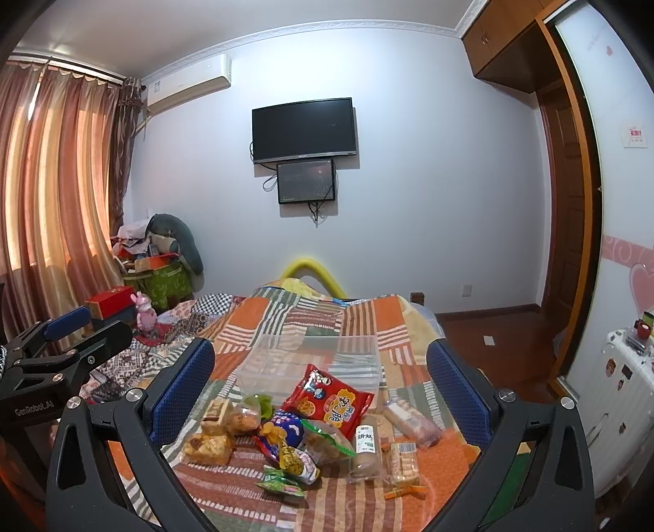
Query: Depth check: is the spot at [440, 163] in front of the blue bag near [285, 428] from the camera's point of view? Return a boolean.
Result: False
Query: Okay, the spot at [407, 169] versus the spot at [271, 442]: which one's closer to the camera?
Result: The spot at [271, 442].
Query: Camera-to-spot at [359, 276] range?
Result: 1.8 metres.
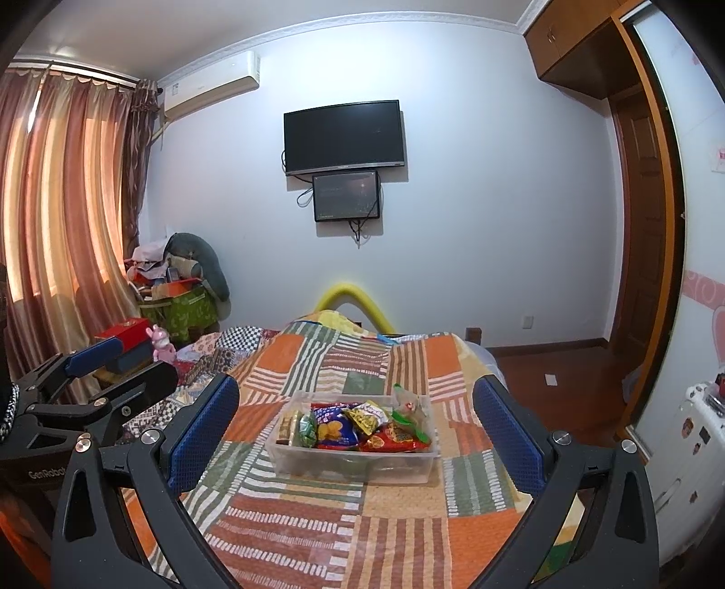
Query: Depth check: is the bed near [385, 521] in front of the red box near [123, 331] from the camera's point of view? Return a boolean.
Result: True
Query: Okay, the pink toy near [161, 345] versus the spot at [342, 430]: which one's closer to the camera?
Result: The spot at [342, 430].
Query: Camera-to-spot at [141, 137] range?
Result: 1.4 metres.
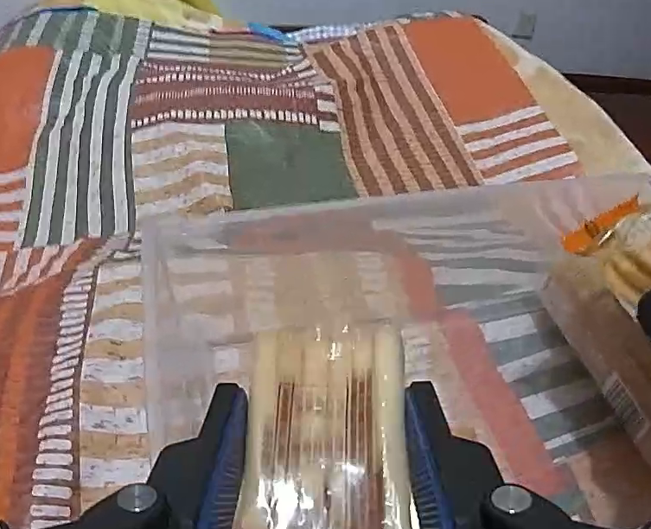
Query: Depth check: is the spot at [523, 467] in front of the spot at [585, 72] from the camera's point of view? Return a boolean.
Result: True
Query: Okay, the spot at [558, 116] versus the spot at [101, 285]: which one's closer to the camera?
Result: The spot at [101, 285].
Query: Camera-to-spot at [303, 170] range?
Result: 0.4 metres.
